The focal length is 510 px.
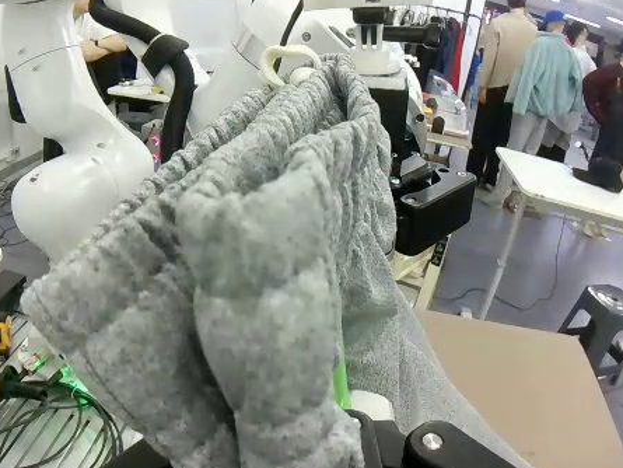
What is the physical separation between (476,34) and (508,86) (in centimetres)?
95.3

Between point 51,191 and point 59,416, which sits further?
point 59,416

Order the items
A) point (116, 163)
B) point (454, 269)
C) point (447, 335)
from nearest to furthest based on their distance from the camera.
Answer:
1. point (116, 163)
2. point (447, 335)
3. point (454, 269)

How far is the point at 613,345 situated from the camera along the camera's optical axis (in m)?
2.124

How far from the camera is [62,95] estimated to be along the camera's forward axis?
2.026 feet

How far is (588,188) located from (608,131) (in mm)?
2035

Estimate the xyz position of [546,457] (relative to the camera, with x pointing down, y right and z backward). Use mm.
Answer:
(303, 317, -589)

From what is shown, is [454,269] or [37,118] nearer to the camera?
[37,118]

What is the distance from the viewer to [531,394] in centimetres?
70.7

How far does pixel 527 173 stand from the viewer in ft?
6.099

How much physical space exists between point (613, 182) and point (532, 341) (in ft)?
4.549

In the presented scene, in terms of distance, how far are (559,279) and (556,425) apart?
2.687m

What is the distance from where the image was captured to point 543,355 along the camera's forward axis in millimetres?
804

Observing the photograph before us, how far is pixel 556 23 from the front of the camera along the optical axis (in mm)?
3345

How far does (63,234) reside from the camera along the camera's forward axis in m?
0.585

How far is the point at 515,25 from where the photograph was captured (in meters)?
3.625

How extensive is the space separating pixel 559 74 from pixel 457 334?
332.8 cm

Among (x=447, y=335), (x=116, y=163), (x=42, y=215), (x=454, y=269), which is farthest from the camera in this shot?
(x=454, y=269)

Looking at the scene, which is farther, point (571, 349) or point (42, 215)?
point (571, 349)

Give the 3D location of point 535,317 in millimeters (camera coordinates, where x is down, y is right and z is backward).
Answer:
(461, 1226, -2573)

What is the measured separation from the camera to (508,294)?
9.048 feet

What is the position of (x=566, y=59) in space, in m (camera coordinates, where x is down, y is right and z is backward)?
(-1.321, 1.946, -3.373)

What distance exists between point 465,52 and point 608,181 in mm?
2715
